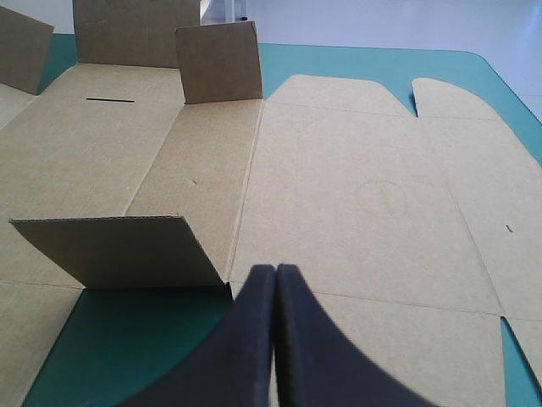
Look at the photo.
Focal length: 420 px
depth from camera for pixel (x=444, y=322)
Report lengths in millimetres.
270 mm.

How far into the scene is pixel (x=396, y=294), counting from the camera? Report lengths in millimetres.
287 mm.

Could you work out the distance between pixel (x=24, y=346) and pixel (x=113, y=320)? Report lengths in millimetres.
51 mm.

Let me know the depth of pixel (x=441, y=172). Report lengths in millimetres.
400 mm.

